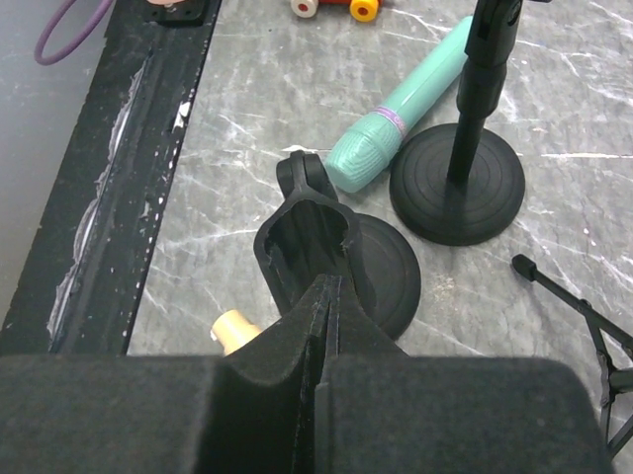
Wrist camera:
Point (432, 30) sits 42 cm from the camera.
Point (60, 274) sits 39 cm from the camera.
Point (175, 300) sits 37 cm from the camera.
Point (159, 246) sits 39 cm from the camera.
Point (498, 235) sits 33 cm from the camera.
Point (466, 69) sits 23 cm from the camera.
